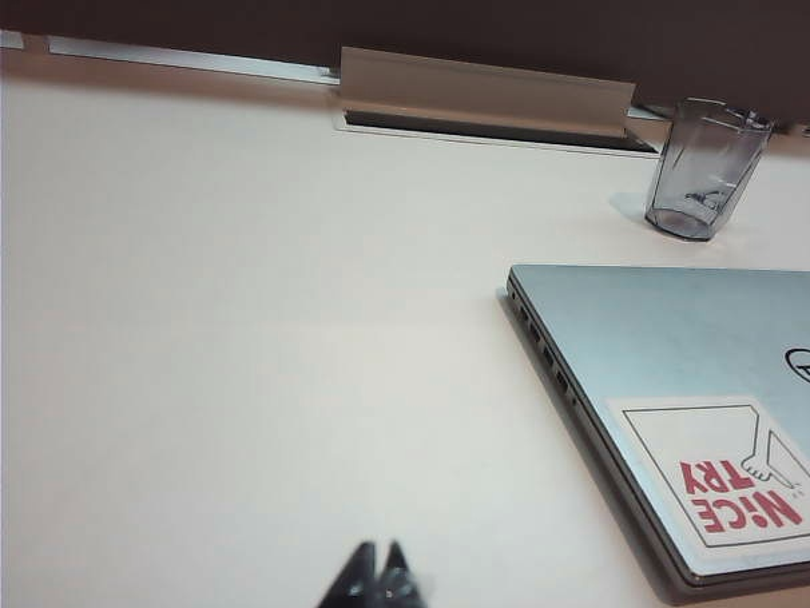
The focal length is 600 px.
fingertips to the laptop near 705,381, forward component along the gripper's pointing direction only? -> Approximately 8.5 inches
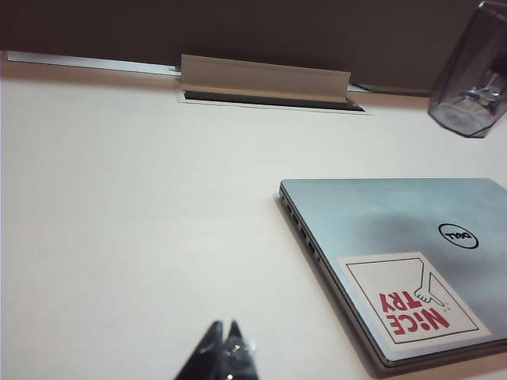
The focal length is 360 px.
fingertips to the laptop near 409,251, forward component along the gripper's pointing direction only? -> Approximately 8.2 inches
